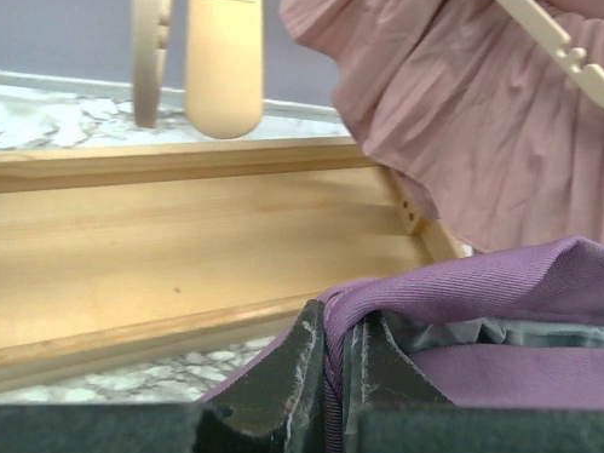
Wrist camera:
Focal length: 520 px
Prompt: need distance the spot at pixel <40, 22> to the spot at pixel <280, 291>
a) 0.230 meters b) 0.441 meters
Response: b)

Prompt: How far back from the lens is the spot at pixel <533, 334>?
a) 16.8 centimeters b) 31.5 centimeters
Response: a)

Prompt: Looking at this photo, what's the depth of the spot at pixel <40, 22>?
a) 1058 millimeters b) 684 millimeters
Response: b)

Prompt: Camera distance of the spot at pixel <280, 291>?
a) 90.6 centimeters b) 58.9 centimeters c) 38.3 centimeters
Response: b)

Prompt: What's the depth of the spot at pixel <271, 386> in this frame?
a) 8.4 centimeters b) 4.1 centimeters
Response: a)

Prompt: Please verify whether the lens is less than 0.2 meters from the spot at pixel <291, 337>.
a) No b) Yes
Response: b)

